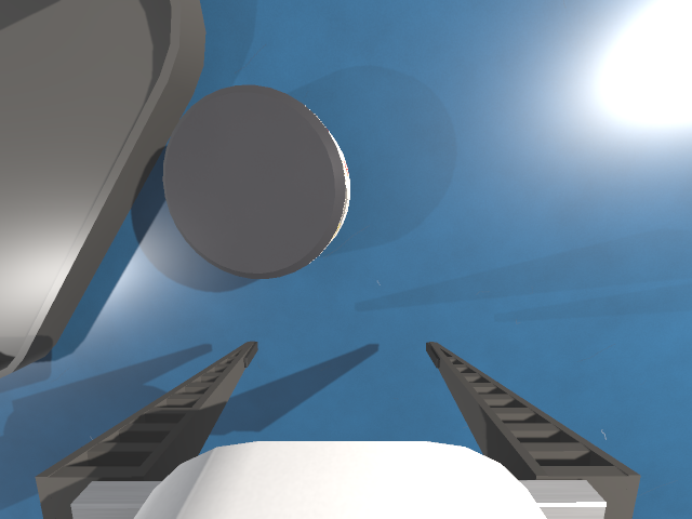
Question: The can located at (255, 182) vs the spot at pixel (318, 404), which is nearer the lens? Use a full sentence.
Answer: Of the can located at (255, 182) and the spot at pixel (318, 404), the shallower in depth is the can located at (255, 182).

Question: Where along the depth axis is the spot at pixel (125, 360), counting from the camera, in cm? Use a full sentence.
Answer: Along the camera's viewing axis, the spot at pixel (125, 360) is 19.5cm out.

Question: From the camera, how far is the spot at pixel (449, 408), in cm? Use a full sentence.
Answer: Along the camera's viewing axis, the spot at pixel (449, 408) is 18.0cm out.

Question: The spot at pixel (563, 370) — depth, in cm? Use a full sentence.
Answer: In camera coordinates, the spot at pixel (563, 370) has a depth of 16.8cm.

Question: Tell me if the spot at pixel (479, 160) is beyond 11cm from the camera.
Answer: yes

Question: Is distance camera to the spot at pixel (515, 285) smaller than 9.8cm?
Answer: no

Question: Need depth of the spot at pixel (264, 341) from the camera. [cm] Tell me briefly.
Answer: The spot at pixel (264, 341) is at a depth of 18.2cm.

